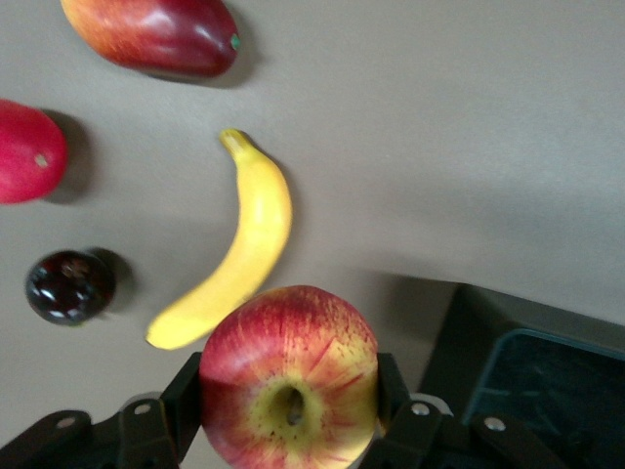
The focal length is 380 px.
What's the camera's distance to the apple @ 288,392, in mm? No need to be exact.
137

Distance of the dark plum @ 68,285 from the lens, in mm? No need to be exact.
282

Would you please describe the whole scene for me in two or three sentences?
The view looks down on a plain greyish surface with several fruit-like items spread over its left side, including a yellow banana, a dark glossy round one and some reddish ones. At the bottom, a black gripper has a red and yellow apple between its jaws. A dark container sits at the lower right, partly out of view.

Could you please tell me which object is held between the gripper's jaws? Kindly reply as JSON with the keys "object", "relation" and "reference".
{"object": "red and yellow apple", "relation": "between", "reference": "gripper jaws"}

Which has the larger distance to the camera, pixel 28,121 or pixel 32,387?
pixel 32,387

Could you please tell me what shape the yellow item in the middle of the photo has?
Long and curved, like a crescent.

